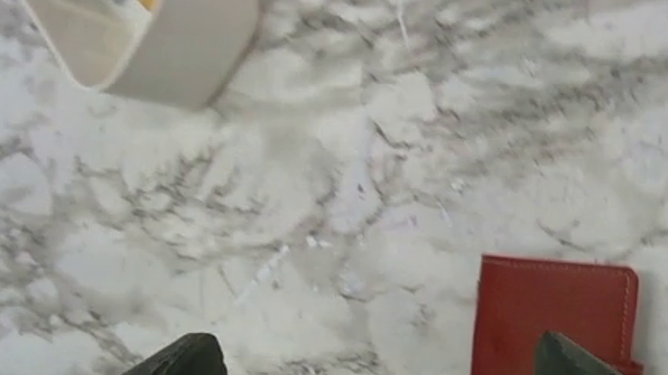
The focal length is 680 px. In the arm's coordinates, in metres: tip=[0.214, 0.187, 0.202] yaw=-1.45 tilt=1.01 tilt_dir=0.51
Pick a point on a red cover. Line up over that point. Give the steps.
Red cover: pixel (567, 297)
Spot straight below the gripper: (596, 313)
Error right in the image: about -0.013 m
Error up in the image: about 0.007 m
Image right, in the arm's axes = (cos(yaw), sin(yaw)) = (cos(-1.45), sin(-1.45)) = (0.121, -0.993)
Image up, in the arm's axes = (-sin(yaw), cos(yaw)) = (0.993, 0.121)
Move = error right * image right + error up * image up = -0.013 * (0.121, -0.993) + 0.007 * (0.993, 0.121) = (0.005, 0.014) m
New position = tip + move = (0.214, 0.187) + (0.005, 0.014) = (0.219, 0.201) m
Length of the move = sqrt(0.005^2 + 0.014^2) = 0.015 m
Already lined up (within 0.02 m)? 0.015 < 0.02, so yes
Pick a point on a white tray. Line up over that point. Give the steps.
White tray: pixel (159, 56)
Spot straight below the gripper: (596, 313)
Error right in the image: about -0.227 m
Error up in the image: about 0.141 m
Image right, in the arm's axes = (cos(yaw), sin(yaw)) = (cos(-1.45), sin(-1.45)) = (0.121, -0.993)
Image up, in the arm's axes = (-sin(yaw), cos(yaw)) = (0.993, 0.121)
Move = error right * image right + error up * image up = -0.227 * (0.121, -0.993) + 0.141 * (0.993, 0.121) = (0.113, 0.242) m
New position = tip + move = (0.214, 0.187) + (0.113, 0.242) = (0.327, 0.429) m
Length of the move = sqrt(0.113^2 + 0.242^2) = 0.267 m
Already lined up (within 0.02 m)? 0.267 >= 0.02, so no
